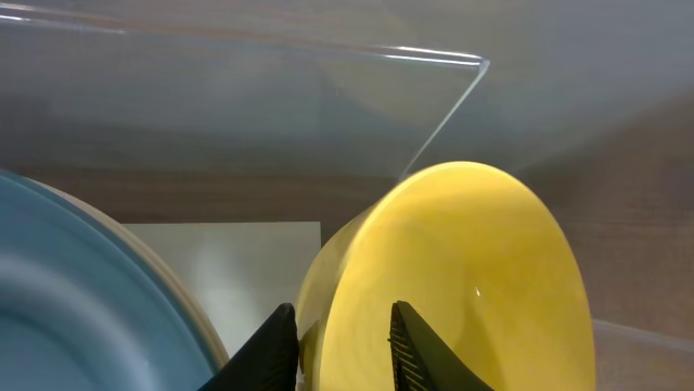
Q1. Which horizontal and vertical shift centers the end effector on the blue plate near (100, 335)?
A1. 8.2 centimeters to the left and 2.1 centimeters down should do it.

